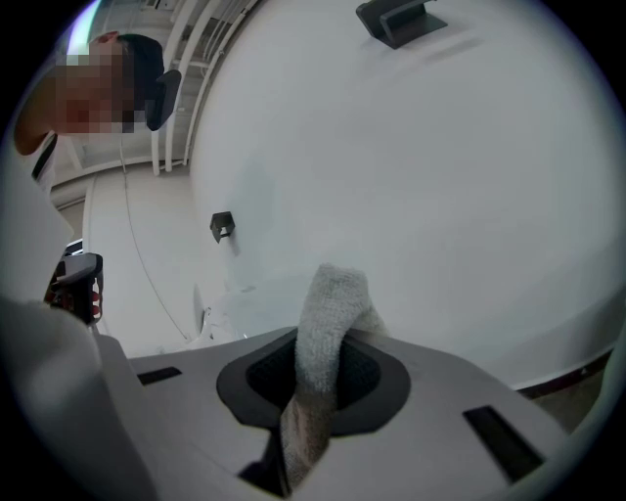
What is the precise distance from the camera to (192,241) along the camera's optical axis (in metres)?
1.667

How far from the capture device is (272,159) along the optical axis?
1.621 ft

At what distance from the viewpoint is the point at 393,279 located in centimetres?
32.5

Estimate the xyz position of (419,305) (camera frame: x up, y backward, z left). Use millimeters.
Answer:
(-126, -292, -245)

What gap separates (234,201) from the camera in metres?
0.779

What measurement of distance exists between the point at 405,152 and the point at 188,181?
9.156ft

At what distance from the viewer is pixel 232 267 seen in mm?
1066

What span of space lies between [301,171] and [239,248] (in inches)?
26.31

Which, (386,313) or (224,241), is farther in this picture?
(224,241)

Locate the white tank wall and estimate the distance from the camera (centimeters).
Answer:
(441, 195), 22.4 centimeters

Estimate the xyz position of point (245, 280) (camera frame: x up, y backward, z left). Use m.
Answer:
(-0.191, -0.928, 0.460)

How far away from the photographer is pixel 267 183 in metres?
0.543

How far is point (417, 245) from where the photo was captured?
277 millimetres

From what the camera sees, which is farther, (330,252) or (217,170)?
(217,170)

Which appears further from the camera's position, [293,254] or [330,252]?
[293,254]

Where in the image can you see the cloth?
(328, 333)

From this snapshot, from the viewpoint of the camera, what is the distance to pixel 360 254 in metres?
0.369

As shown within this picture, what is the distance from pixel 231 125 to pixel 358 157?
0.885m

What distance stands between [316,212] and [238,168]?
0.590 metres
